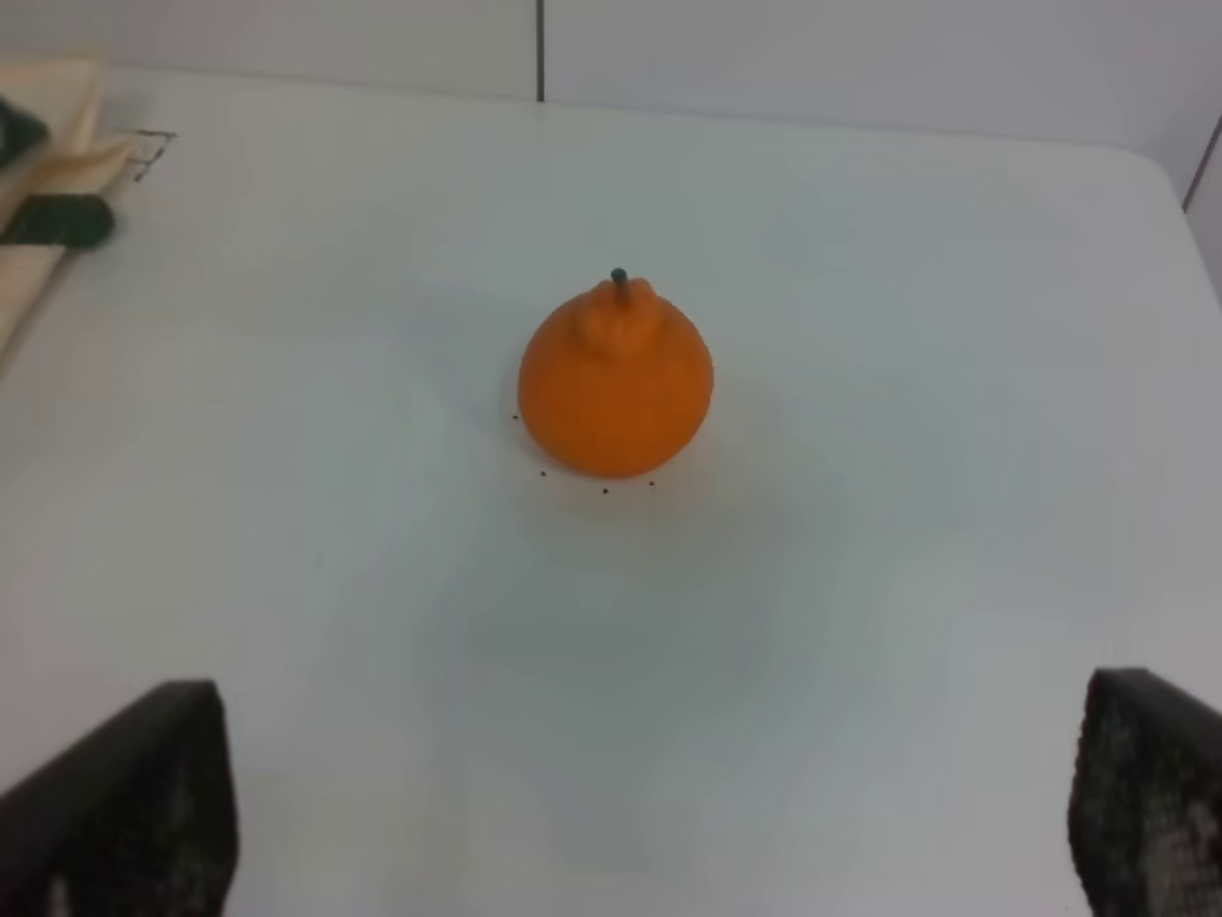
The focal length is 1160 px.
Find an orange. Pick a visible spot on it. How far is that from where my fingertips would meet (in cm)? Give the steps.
Where the fingertips would meet: pixel (638, 749), depth ≈ 12.0 cm
Orange: pixel (615, 383), depth ≈ 45.6 cm
Ahead = object depth − fingertip depth = 45.6 − 12.0 = 33.6 cm
Right of the fingertips ≈ -0.2 cm
Down from the fingertips ≈ -6.0 cm
Straight-line distance = √(ahead² + right² + down²) = √(33.6² + (-0.2)² + (-6.0)²) = 34.1 cm
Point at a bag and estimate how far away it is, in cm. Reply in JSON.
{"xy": [48, 151], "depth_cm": 61.2}
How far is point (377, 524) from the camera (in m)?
0.48
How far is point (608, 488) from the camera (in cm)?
50.4
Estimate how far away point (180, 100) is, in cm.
70.7
